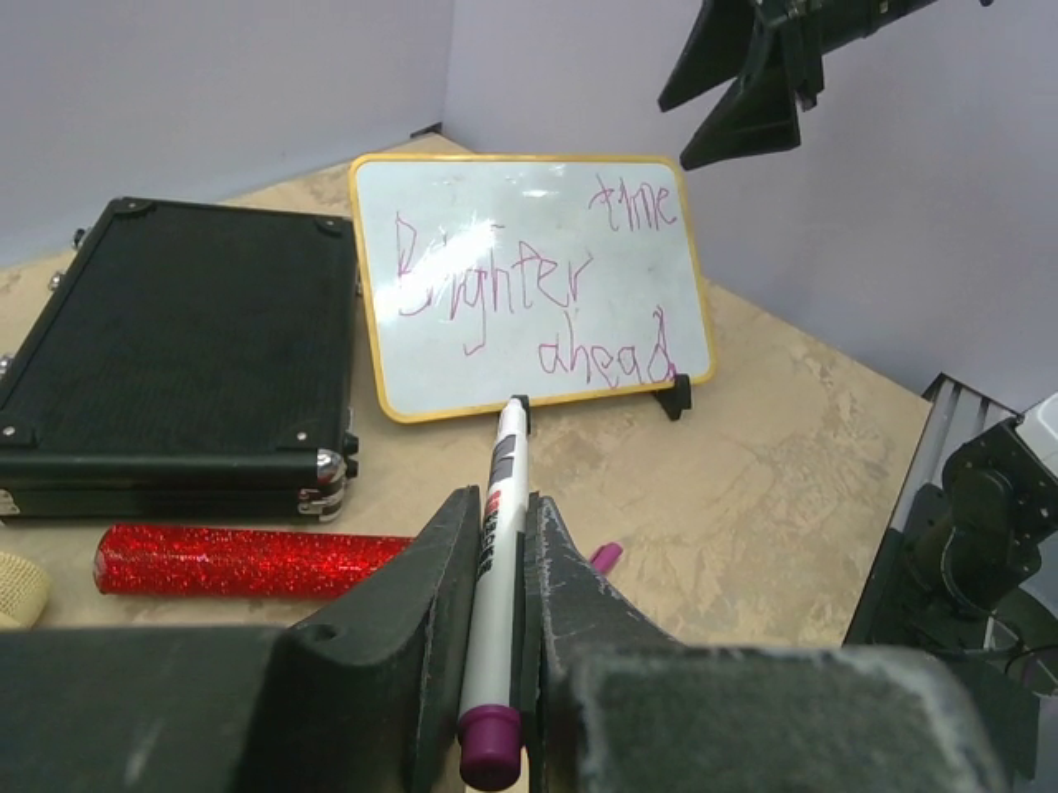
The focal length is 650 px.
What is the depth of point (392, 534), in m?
0.434
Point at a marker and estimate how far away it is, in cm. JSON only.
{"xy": [490, 722], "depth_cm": 8.7}
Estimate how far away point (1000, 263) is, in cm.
61.4
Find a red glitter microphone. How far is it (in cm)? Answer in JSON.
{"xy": [141, 560], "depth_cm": 35.2}
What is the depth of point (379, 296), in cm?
48.5
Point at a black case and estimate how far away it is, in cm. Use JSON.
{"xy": [174, 387], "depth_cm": 40.7}
